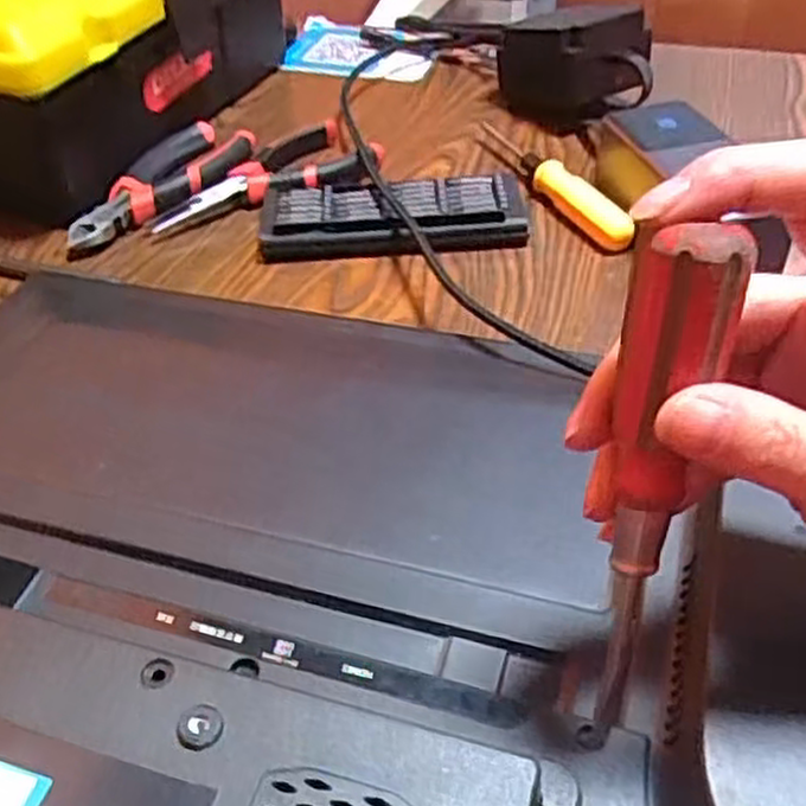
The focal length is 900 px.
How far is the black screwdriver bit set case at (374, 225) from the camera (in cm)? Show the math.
Opposite edges: (258, 228), (528, 210)
True size across the view: about 16.4 cm
Size in the image = sqrt((528 - 258)^2 + (228 - 210)^2) = 271 px
Depth = focal length * true size / size in the image = 900 * 16.4 / 271 = 54.5 cm
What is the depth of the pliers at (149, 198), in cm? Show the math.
Opposite edges: (66, 247), (255, 138)
True size across the view: about 14.1 cm
Size in the image = sqrt((255 - 66)^2 + (247 - 138)^2) = 218 px
Depth = focal length * true size / size in the image = 900 * 14.1 / 218 = 58.2 cm
